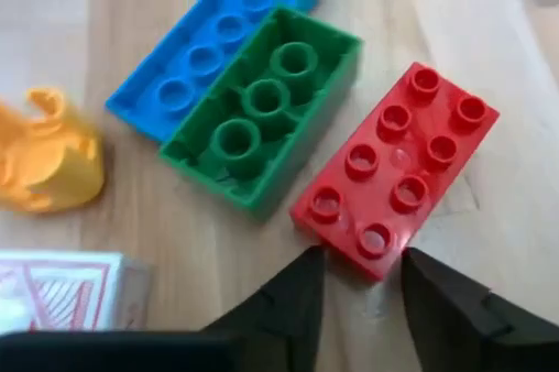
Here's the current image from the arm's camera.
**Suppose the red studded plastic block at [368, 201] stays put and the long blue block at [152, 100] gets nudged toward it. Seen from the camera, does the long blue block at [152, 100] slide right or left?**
right

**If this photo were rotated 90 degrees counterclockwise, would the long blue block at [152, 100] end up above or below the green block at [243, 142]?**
below

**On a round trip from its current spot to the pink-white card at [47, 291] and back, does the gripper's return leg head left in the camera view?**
no

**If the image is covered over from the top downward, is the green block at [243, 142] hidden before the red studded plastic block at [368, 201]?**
yes

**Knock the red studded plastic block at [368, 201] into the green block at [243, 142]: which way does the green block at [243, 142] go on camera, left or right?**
left

